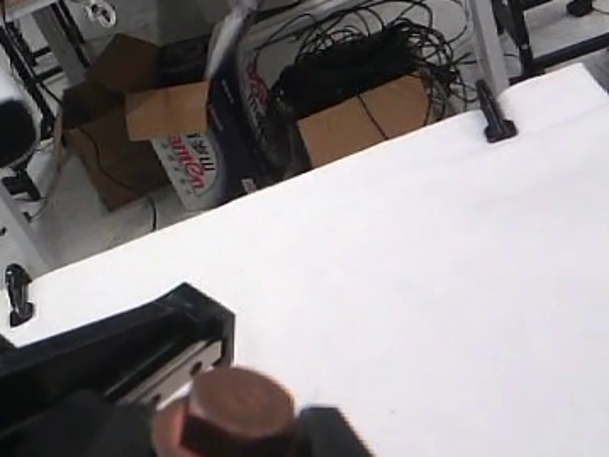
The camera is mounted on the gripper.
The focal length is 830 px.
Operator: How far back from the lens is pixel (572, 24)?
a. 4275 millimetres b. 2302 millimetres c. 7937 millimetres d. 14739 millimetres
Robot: b.
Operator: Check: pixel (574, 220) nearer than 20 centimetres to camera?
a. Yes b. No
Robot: b.
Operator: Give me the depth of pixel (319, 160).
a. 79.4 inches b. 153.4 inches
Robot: a.
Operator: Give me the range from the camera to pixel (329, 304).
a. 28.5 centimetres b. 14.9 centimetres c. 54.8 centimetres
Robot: c.
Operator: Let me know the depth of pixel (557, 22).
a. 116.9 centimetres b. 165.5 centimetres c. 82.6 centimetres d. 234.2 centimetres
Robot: d.
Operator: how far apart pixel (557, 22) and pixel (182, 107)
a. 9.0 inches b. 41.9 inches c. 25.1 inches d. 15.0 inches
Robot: b.
